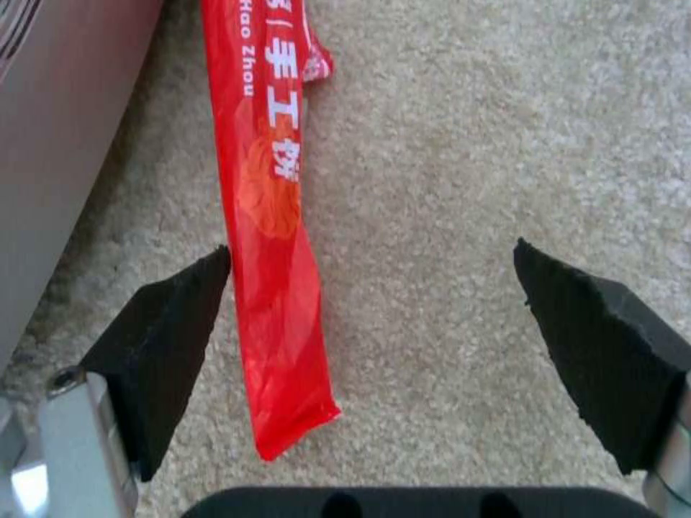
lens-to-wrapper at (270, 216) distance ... 126 millimetres
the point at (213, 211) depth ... 159 millimetres
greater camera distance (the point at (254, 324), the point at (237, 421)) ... the point at (237, 421)
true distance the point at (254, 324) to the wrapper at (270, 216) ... 29 millimetres
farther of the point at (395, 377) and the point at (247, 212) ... the point at (395, 377)
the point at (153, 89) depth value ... 171 millimetres
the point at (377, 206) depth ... 157 millimetres
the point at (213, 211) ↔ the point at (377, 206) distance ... 74 millimetres
